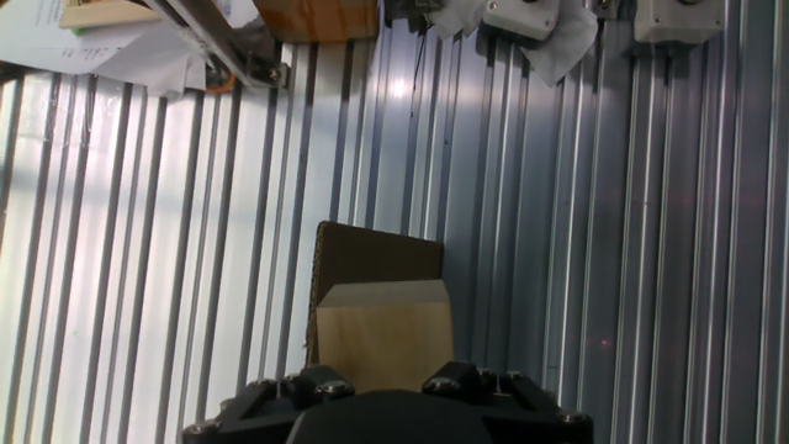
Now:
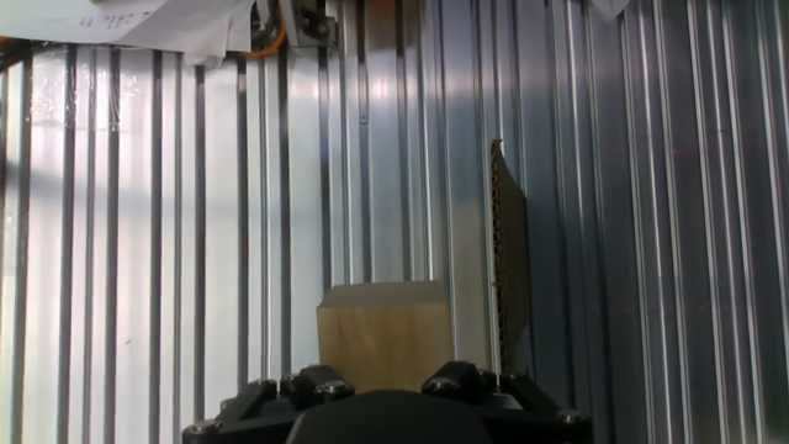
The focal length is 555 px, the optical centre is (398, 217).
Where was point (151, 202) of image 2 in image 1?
[108, 212]
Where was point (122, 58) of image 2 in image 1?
[98, 86]
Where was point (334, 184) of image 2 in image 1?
[269, 214]
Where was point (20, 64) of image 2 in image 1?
[13, 83]
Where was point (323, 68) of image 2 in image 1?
[273, 107]
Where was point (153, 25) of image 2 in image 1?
[122, 59]
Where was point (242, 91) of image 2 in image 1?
[198, 122]
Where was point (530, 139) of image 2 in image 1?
[456, 191]
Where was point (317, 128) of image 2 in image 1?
[260, 162]
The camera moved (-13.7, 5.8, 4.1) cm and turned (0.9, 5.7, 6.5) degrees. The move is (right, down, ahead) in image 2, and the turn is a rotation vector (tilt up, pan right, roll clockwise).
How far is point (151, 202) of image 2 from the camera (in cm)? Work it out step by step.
Same point in image 1: (108, 212)
Lens distortion: small
With the camera's turn undone = (108, 212) rotated by (-0.9, -5.7, -6.5) degrees = (35, 259)
Shift in x = 35 - 151 = -116 px
Pixels from centre = 35 - 398 = -363 px
Depth = (focal length * move right - pixels from centre * move ahead) / shift = (555 * (-13.7) - (-363) * 4.1) / (-116) = (-7603.5 - (-1488.3)) / (-116) = -6115.2 / (-116) = 52.7 cm
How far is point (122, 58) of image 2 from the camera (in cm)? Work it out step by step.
Same point in image 1: (98, 86)
Lens distortion: small
With the camera's turn undone = (98, 86) rotated by (-0.9, -5.7, -6.5) degrees = (10, 127)
Shift in x = 10 - 122 = -112 px
Pixels from centre = 10 - 398 = -388 px
Depth = (focal length * move right - pixels from centre * move ahead) / shift = (555 * (-13.7) - (-388) * 4.1) / (-112) = (-7603.5 - (-1590.8)) / (-112) = -6012.7 / (-112) = 53.7 cm
